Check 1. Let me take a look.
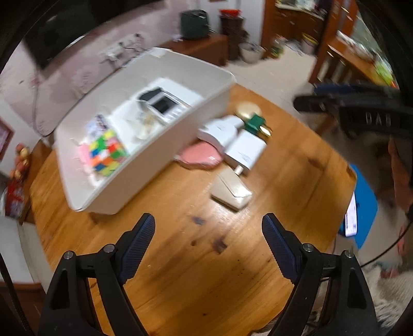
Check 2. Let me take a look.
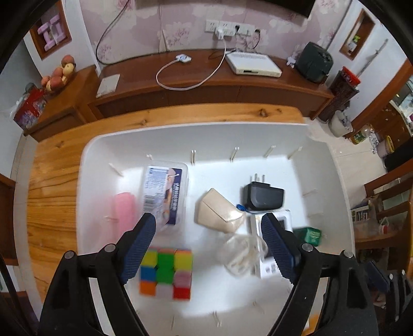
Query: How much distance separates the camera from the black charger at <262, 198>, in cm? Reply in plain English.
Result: It's 20.1 centimeters away.
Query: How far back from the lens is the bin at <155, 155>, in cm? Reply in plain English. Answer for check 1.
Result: About 20.3 centimeters from the camera.
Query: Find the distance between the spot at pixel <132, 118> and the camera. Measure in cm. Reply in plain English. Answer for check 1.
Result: Approximately 30.6 centimeters.
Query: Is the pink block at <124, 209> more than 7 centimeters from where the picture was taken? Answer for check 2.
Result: yes
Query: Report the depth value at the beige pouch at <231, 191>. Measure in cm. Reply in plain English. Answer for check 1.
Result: 21.2 centimeters or so.
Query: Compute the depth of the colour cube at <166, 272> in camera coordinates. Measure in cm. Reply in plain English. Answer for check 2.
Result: 13.1 centimeters or so.
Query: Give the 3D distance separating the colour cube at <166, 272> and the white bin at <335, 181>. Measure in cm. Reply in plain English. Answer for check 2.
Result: Close to 23.3 centimeters.
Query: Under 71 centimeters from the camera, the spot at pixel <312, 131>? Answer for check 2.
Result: no
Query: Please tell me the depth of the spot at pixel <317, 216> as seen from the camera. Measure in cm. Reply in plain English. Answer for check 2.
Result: Estimated at 19.7 centimeters.
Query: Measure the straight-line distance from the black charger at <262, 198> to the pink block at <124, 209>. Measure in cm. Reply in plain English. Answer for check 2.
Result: Around 18.2 centimeters, point to point.
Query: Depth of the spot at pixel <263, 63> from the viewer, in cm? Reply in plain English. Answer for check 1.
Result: That's 138.1 centimeters.
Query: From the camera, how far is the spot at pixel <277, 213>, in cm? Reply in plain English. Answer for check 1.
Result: The spot at pixel <277, 213> sits about 21.7 centimeters away.
